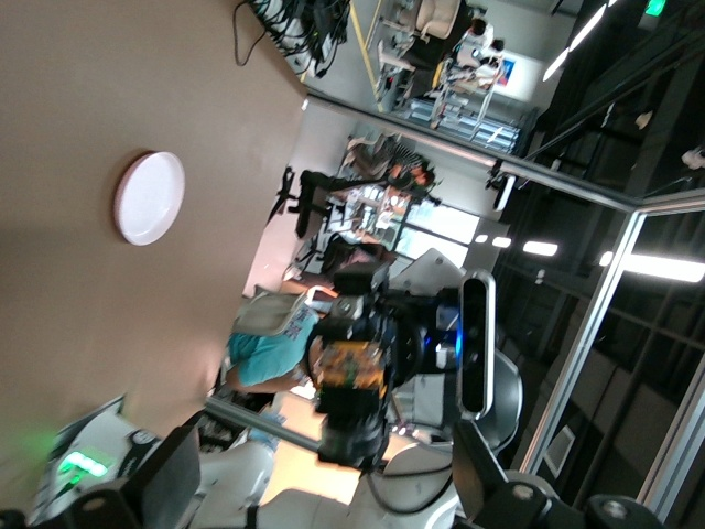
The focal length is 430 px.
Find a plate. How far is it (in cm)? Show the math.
Pixel: (150, 190)
Opposite edges: (133, 244), (164, 152)
Span in pixels = sqrt((164 - 133)^2 + (244 - 152)^2) = 97 px
Real span ≈ 18.8 cm
Distance from the camera = focal length * real span / span in pixels = 430 * 18.8 / 97 = 83.3 cm
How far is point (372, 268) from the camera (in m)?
0.335
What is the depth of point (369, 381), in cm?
29.2
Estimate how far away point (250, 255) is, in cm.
151.6
